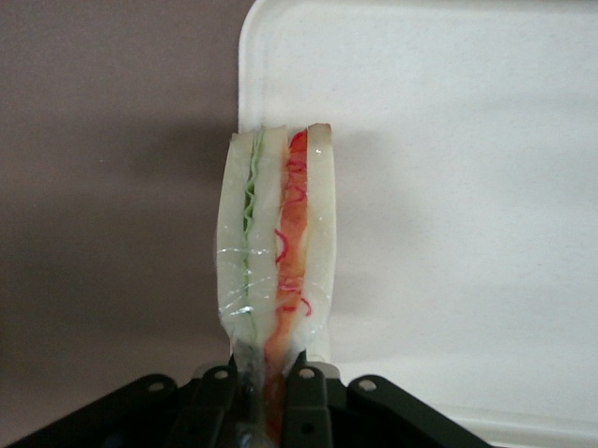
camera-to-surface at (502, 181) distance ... 7.9 inches.
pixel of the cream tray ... (467, 186)
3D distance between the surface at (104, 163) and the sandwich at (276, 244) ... 5.8 inches.
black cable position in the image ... Black cable not visible.
